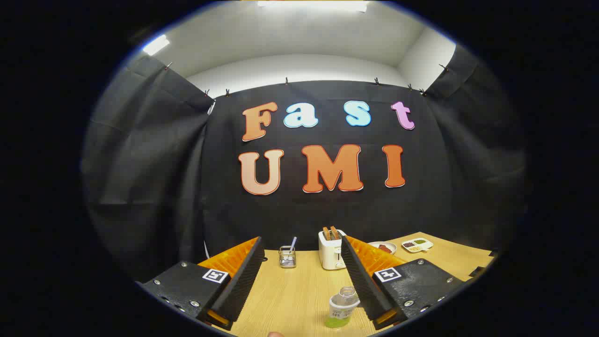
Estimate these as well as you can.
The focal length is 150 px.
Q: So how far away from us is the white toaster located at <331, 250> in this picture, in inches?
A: 20.4 inches.
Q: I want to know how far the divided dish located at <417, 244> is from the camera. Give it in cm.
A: 56.0 centimetres.
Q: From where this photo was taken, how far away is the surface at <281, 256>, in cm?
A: 58.2 centimetres.
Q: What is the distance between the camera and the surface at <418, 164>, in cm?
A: 88.0 centimetres.
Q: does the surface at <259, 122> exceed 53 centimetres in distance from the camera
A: Yes.
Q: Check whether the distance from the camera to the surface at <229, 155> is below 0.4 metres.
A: No.
